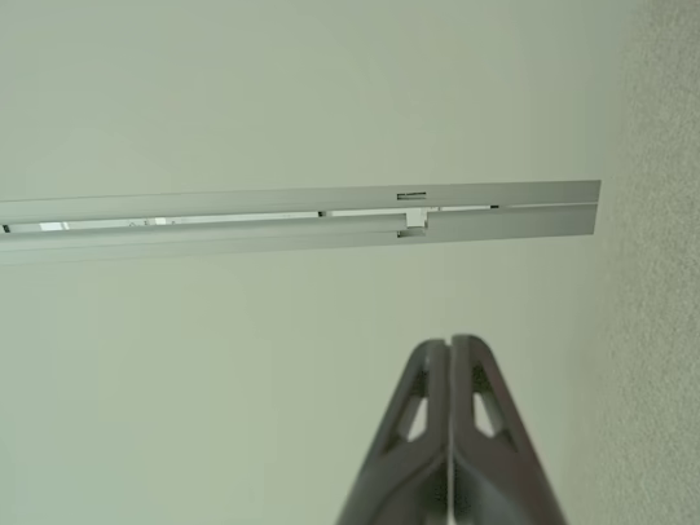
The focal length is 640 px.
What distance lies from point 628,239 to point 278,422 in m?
0.699

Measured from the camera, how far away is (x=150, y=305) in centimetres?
85.0

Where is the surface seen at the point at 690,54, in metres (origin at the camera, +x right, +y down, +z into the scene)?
(0.142, -0.087, 0.257)

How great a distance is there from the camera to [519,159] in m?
0.744

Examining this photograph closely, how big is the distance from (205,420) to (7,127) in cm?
45.1

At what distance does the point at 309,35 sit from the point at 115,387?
21.36 inches

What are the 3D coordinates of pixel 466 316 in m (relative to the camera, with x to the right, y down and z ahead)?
(0.157, 0.073, 0.844)

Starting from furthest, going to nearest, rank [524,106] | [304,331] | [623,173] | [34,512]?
[34,512] > [304,331] > [524,106] > [623,173]

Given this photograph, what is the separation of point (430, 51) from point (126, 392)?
610 mm

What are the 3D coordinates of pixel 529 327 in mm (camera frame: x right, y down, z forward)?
(246, 90, 848)

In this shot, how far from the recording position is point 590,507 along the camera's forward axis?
39.0 cm

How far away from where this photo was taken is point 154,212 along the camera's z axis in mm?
795

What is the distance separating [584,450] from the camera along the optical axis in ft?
1.325

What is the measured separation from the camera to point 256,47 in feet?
2.327

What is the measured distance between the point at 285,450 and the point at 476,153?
20.68 inches

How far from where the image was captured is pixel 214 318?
85.5 centimetres

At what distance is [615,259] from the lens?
0.349m

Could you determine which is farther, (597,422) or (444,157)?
(444,157)

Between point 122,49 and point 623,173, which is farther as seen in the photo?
point 122,49

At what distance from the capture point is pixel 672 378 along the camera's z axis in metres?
0.267

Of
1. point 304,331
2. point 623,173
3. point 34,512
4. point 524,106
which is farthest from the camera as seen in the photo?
point 34,512

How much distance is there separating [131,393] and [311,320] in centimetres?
28.2

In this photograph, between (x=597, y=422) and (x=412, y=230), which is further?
(x=412, y=230)
